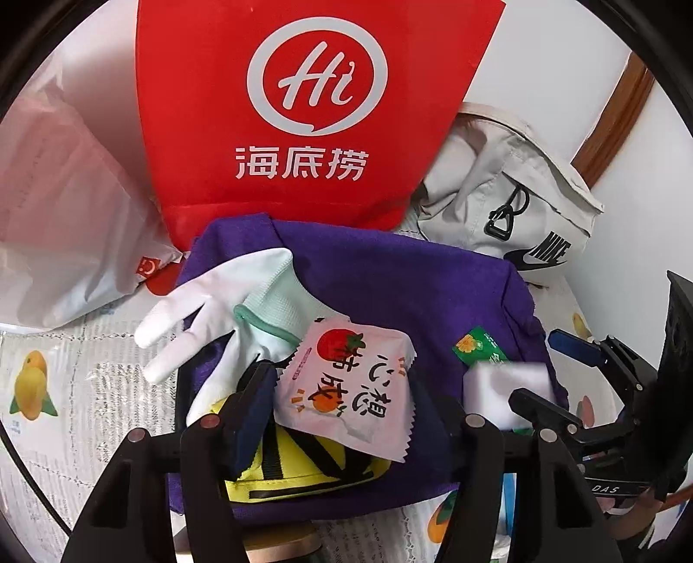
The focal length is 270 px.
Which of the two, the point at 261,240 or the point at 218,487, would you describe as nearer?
the point at 218,487

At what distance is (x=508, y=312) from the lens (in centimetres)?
26.4

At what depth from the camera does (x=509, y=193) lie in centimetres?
21.7

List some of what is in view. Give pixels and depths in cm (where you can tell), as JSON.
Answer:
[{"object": "plastic shopping bag", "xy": [65, 195]}, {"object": "red restaurant carrier bag", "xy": [312, 108], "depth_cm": 13.4}]

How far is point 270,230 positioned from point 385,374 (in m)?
0.145

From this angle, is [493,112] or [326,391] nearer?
[326,391]

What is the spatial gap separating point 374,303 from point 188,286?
0.150m

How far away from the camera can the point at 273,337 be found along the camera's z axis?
6.35 inches

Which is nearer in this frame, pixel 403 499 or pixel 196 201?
pixel 403 499

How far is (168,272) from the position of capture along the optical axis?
0.197 metres

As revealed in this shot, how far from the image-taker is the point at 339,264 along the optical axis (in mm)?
232

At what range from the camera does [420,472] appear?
6.14 inches

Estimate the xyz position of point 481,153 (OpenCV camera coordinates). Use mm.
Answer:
(129, -136, 194)

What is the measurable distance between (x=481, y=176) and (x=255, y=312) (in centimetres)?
23.6

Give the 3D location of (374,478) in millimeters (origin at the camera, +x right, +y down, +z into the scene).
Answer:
(20, 110, 138)

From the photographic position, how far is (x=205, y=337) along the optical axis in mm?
135

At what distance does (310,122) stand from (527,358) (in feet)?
0.993

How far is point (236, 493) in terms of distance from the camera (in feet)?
0.345
